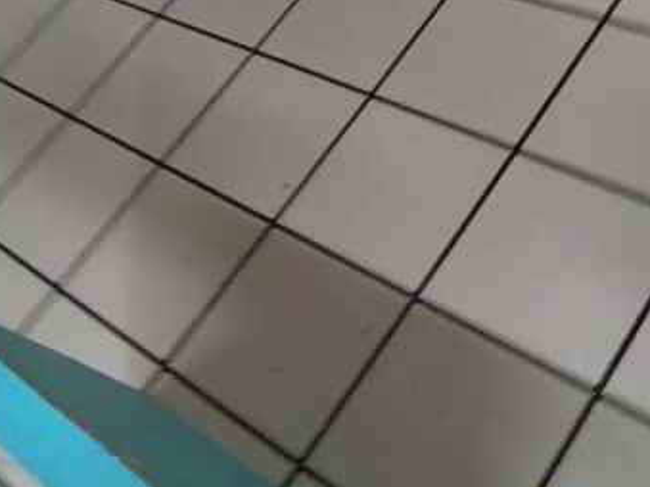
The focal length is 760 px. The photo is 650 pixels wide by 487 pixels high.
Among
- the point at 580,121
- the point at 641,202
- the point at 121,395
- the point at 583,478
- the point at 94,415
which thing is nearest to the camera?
the point at 94,415

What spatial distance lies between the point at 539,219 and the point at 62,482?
0.837ft

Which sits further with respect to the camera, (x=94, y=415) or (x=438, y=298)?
(x=438, y=298)

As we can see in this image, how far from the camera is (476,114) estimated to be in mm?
428

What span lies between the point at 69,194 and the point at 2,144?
0.290 ft

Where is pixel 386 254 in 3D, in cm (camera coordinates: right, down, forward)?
(3.3, 0.6, 40.1)

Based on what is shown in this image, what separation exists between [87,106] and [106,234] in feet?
0.385

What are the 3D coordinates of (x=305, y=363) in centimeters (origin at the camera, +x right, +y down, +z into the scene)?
(-1.0, 6.1, 38.4)

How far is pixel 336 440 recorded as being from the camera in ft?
1.179

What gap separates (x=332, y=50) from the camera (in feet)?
1.605

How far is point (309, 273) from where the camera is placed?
41.1 cm

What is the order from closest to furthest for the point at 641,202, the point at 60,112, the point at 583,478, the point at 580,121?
the point at 583,478 < the point at 641,202 < the point at 580,121 < the point at 60,112

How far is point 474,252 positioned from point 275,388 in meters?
0.123

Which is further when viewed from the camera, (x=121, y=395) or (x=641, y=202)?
(x=641, y=202)

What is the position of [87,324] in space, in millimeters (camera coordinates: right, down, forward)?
(-138, 47, 441)

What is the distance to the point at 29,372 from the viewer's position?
0.906ft

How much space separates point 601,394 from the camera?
330 millimetres

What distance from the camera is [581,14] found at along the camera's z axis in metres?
0.439

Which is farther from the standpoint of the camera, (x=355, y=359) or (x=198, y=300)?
(x=198, y=300)

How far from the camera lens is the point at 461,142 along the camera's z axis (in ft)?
1.385

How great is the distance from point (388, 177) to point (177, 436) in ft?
0.601

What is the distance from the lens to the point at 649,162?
1.243 feet

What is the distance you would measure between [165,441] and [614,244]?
0.227 meters
